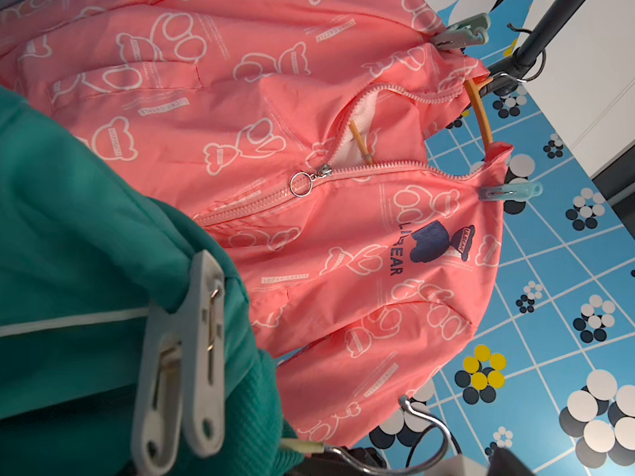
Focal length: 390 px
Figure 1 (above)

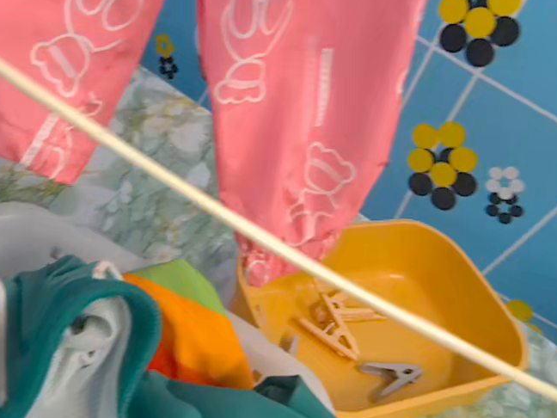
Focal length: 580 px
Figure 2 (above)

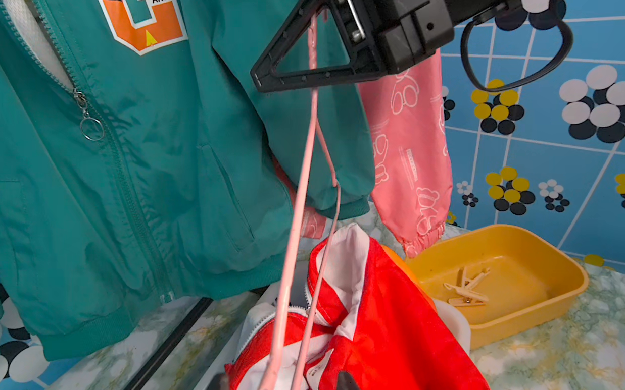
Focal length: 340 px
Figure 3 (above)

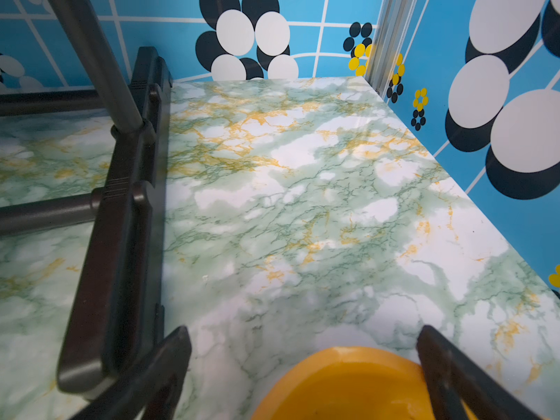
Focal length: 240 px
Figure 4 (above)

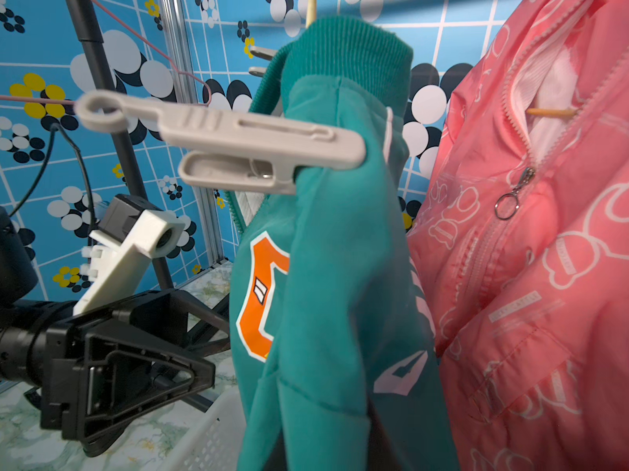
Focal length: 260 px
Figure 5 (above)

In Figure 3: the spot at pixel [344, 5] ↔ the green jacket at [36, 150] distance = 27.5 centimetres
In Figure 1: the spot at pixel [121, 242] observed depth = 9.9 centimetres
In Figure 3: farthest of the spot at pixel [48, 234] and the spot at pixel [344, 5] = the spot at pixel [48, 234]
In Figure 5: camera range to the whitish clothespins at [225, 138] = 7.5 centimetres
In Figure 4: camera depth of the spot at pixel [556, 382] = 14.5 centimetres
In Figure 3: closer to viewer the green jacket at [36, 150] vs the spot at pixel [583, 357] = the green jacket at [36, 150]
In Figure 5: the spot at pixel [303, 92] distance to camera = 10.2 centimetres
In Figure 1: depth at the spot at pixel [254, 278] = 33.4 centimetres
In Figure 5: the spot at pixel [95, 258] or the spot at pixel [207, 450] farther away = the spot at pixel [207, 450]
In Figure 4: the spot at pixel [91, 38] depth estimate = 17.3 centimetres
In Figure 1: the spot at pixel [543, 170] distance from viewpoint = 75.7 centimetres
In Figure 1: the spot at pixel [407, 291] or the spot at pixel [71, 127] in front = the spot at pixel [71, 127]
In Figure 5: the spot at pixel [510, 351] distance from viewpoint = 18.3 centimetres
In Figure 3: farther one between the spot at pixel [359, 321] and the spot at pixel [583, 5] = the spot at pixel [583, 5]
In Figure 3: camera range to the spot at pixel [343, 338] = 37.4 centimetres
